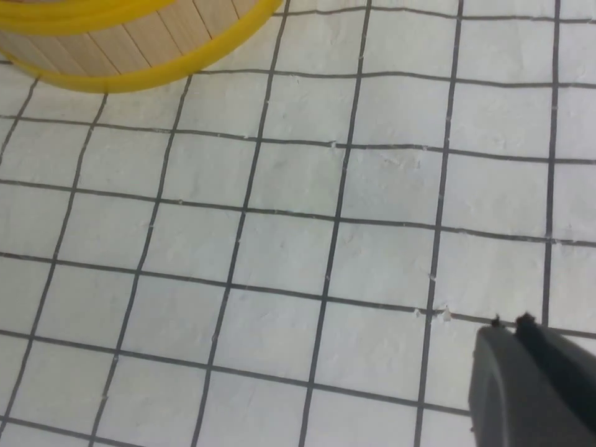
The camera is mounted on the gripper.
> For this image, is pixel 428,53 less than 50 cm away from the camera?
Yes.
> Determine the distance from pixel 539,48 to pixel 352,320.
16.7 cm.
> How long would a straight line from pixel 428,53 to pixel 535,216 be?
10.3 cm.
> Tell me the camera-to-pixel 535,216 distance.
25.9 cm.
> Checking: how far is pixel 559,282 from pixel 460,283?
4.1 cm.
